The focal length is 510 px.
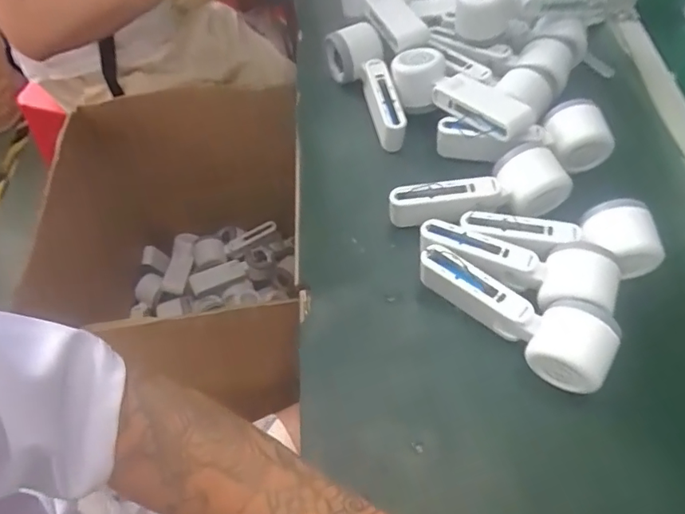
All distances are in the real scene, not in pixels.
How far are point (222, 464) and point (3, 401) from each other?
0.13m

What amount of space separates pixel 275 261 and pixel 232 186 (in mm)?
170

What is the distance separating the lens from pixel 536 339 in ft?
1.35

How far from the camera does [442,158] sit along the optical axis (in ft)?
1.83

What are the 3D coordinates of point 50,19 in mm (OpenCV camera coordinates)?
(-364, -296, 635)

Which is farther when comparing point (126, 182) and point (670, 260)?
point (126, 182)

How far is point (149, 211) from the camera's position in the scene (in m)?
1.04

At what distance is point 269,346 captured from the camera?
61.1cm

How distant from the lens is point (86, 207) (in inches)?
40.00

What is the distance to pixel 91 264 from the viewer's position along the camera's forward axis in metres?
1.12

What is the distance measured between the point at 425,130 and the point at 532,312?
0.785ft

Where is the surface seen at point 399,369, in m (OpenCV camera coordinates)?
(0.049, 0.099, 0.451)

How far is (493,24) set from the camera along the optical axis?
579 mm

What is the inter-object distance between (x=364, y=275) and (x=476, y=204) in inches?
4.89

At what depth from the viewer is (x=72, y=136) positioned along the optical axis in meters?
0.86

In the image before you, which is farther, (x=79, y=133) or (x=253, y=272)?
(x=253, y=272)

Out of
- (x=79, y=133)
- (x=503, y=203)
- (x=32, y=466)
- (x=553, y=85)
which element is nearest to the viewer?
(x=32, y=466)

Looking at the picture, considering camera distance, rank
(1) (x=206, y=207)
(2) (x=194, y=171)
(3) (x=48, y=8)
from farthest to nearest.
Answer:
(1) (x=206, y=207) → (2) (x=194, y=171) → (3) (x=48, y=8)

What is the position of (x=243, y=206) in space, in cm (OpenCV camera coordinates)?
(-20.3, -10.4, 105.2)

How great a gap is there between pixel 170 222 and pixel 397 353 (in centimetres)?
75.5

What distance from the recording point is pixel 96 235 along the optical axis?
106.8 centimetres

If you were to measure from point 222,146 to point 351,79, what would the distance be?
1.198 ft

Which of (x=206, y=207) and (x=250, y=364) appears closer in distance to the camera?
(x=250, y=364)
